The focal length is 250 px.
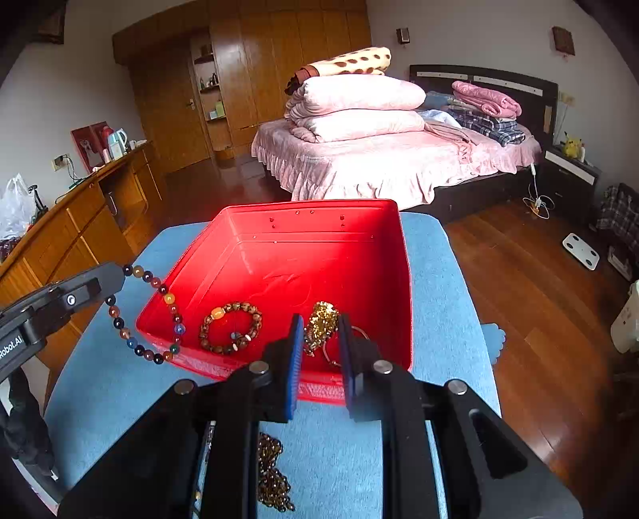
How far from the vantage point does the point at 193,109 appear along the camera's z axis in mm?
2731

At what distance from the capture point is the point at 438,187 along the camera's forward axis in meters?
1.009

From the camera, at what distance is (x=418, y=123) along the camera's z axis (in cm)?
107.5

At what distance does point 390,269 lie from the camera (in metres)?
0.288

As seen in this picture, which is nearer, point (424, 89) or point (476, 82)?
point (476, 82)

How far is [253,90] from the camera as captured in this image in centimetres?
254.5

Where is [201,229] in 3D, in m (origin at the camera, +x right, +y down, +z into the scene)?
(-0.235, -0.064, 0.440)

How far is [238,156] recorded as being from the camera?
303.5 cm

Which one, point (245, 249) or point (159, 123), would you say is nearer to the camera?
point (245, 249)

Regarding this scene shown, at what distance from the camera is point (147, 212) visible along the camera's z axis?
4.603 feet

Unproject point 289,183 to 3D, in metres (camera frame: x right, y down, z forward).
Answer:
(-0.157, -0.399, 1.205)

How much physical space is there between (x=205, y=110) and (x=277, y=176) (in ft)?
7.817

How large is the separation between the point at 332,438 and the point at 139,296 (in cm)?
35.2

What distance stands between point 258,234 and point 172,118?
3770mm

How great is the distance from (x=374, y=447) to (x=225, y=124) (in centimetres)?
363.7

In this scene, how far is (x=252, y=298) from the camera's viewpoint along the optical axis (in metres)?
0.289

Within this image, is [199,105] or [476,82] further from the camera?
[199,105]

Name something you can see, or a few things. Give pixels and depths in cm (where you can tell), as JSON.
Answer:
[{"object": "brown bead bracelet", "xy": [231, 327]}, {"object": "multicoloured bead bracelet", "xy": [137, 319]}, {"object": "dark bead necklace", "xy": [274, 475]}, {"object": "table", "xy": [439, 288], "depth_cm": 26.5}, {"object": "red box", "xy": [319, 248], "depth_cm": 34.6}]
